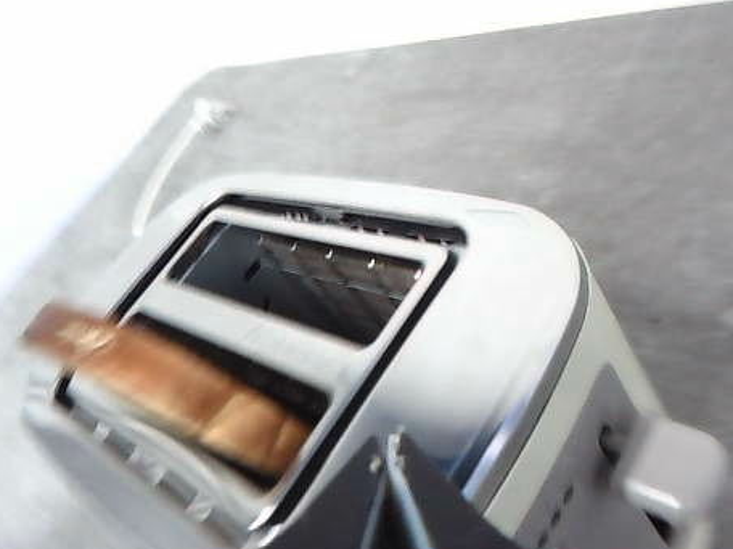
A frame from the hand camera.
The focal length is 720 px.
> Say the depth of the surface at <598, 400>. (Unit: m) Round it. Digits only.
0.20
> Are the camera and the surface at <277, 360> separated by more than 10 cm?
yes
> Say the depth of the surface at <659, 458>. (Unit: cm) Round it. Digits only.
20
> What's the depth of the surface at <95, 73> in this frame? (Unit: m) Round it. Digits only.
1.04
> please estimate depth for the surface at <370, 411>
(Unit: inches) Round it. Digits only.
8
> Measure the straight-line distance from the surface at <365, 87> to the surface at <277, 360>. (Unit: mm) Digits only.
562
